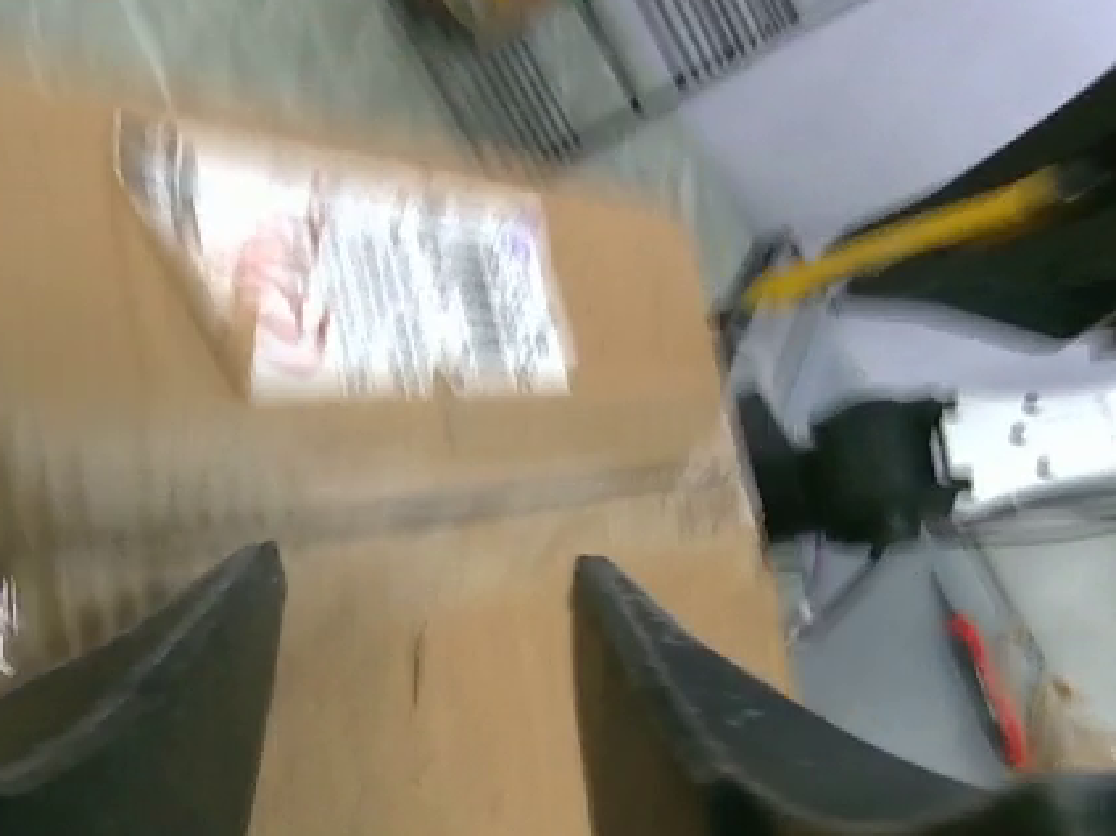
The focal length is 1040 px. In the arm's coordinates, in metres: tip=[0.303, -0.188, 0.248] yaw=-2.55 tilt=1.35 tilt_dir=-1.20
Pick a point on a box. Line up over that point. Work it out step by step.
Box: pixel (72, 431)
Going straight down, the gripper lands at: (211, 630)
Offset right in the picture ≈ -0.033 m
Offset up in the picture ≈ 0.028 m
Picture right, in the arm's axes = (cos(yaw), sin(yaw)) = (cos(-2.55), sin(-2.55)) = (-0.830, -0.558)
Picture up, in the arm's axes = (-sin(yaw), cos(yaw)) = (0.558, -0.830)
Move = offset right · picture right + offset up · picture up = -0.033 · (-0.830, -0.558) + 0.028 · (0.558, -0.830) = (0.043, -0.005) m
Goal = tip + move = (0.303, -0.188) + (0.043, -0.005) = (0.346, -0.193) m
Distance to move = √(0.043² + (-0.005)²) = 0.043 m
Lined up before the move (within 0.02 m)? 0.043 ≥ 0.02, so no
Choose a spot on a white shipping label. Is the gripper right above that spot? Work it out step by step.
White shipping label: pixel (381, 286)
Going straight down, the gripper lands at: (211, 630)
Offset right in the picture ≈ 0.034 m
Offset up in the picture ≈ 0.086 m
Picture right, in the arm's axes = (cos(yaw), sin(yaw)) = (cos(-2.55), sin(-2.55)) = (-0.830, -0.558)
Picture up, in the arm's axes = (-sin(yaw), cos(yaw)) = (0.558, -0.830)
Move = offset right · picture right + offset up · picture up = 0.034 · (-0.830, -0.558) + 0.086 · (0.558, -0.830) = (0.020, -0.090) m
Goal = tip + move = (0.303, -0.188) + (0.020, -0.090) = (0.323, -0.278) m
Distance to move = √(0.020² + (-0.090)²) = 0.092 m
Lined up (within 0.02 m)? 0.092 ≥ 0.02, so no
